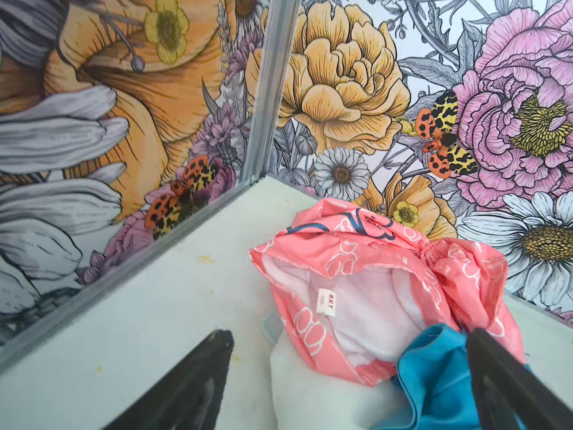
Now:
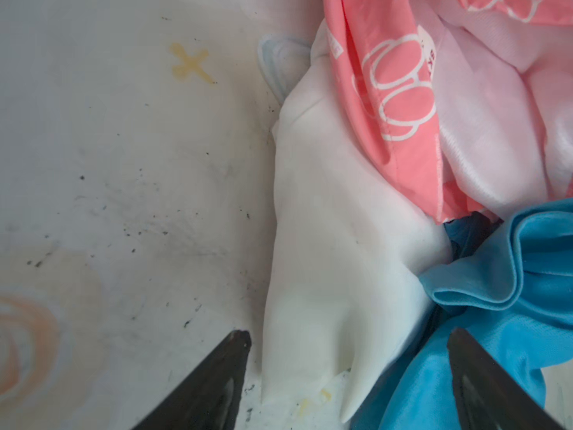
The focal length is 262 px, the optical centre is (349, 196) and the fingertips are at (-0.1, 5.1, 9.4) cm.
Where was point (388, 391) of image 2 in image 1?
out of view
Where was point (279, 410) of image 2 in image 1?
out of view
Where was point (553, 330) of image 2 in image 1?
out of view
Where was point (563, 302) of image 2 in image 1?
[454, 408]
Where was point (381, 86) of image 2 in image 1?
[302, 331]
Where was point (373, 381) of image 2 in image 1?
out of view
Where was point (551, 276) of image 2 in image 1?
[443, 392]
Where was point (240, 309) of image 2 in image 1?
out of view
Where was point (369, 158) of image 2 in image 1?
[310, 366]
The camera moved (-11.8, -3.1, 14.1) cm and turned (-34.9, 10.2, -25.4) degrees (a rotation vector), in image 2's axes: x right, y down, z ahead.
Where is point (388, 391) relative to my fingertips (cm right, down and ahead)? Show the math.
Match in image 1: out of view, so can't triangulate
Estimated depth ≈ 16.1 cm
Right of the camera ≈ 2.4 cm
Down from the camera ≈ 11.3 cm
Offset = (right, down, depth) - fingertips = (2.4, 11.3, 16.1) - (-0.1, 5.1, 9.4) = (2.5, 6.2, 6.7) cm
If I closed now, would that point be between the fingertips? no
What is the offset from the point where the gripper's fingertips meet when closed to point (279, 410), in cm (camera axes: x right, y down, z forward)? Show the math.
Match in image 1: out of view, so can't triangulate
Estimated depth ≈ 14.5 cm
Right of the camera ≈ -3.8 cm
Down from the camera ≈ 11.1 cm
Offset = (right, down, depth) - fingertips = (-3.8, 11.1, 14.5) - (-0.1, 5.1, 9.4) = (-3.7, 6.0, 5.1) cm
If I closed now, would that point be between the fingertips? no
